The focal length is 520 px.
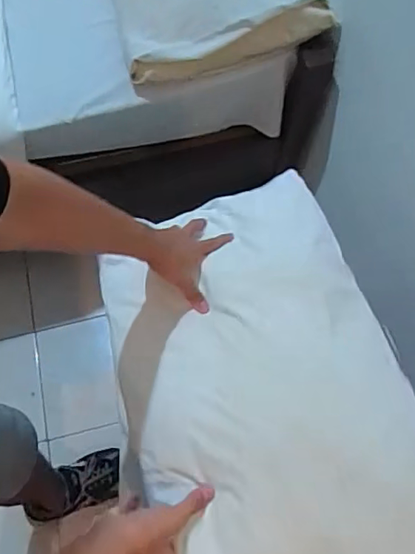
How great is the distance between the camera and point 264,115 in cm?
119.4

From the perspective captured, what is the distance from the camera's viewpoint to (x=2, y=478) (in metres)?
0.85

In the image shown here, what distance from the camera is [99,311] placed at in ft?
5.04

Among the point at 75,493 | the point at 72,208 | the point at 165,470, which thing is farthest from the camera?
the point at 75,493

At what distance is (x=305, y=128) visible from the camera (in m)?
1.22

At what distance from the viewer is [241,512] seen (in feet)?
2.17

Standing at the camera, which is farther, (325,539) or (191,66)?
(191,66)

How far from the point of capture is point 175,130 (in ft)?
3.82

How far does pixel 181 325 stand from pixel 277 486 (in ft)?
0.75

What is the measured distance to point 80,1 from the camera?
1118mm

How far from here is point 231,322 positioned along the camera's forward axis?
29.35 inches

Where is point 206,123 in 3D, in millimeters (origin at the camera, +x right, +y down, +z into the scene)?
(-3, -355, 1172)

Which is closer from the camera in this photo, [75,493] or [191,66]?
[191,66]

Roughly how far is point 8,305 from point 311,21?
1.29m

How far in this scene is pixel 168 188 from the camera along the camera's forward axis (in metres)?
1.34

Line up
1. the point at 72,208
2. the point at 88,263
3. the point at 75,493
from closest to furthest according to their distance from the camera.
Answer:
the point at 72,208 → the point at 75,493 → the point at 88,263

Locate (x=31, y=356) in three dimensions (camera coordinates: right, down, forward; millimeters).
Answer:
(-503, 224, 1478)

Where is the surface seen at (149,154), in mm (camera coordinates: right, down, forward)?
(-143, -303, 1240)

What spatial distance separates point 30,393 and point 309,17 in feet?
3.83

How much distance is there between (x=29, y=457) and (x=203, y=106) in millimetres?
756

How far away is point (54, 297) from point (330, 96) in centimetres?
109.2

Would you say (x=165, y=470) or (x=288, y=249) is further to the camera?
(x=288, y=249)

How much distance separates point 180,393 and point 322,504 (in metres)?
0.21
